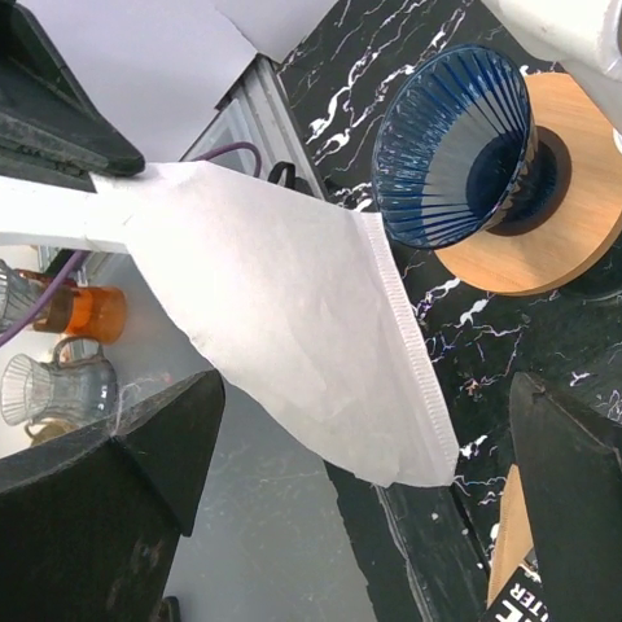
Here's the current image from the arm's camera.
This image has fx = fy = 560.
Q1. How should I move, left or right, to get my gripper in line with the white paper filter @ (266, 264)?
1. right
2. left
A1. 2

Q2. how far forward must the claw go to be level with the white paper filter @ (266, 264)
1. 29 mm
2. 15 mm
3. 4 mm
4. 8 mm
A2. 1

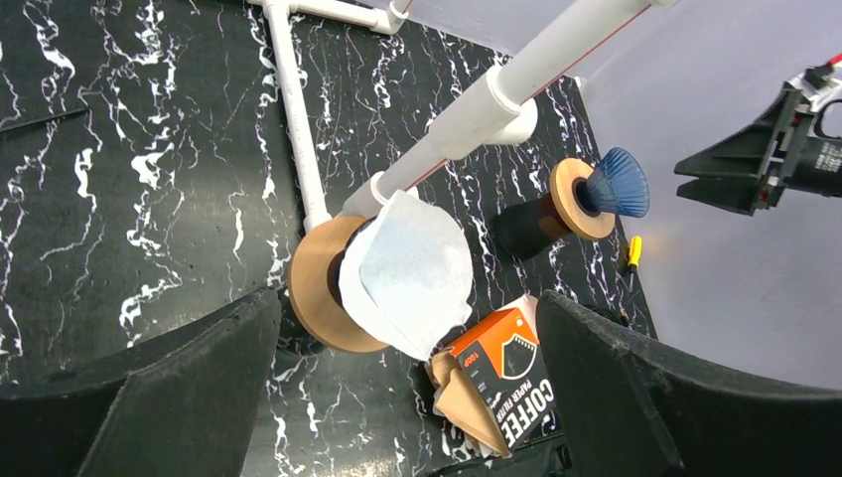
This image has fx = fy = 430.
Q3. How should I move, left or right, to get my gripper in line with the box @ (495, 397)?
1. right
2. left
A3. 1

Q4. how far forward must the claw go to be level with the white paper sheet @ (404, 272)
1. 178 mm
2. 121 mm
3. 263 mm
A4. 2

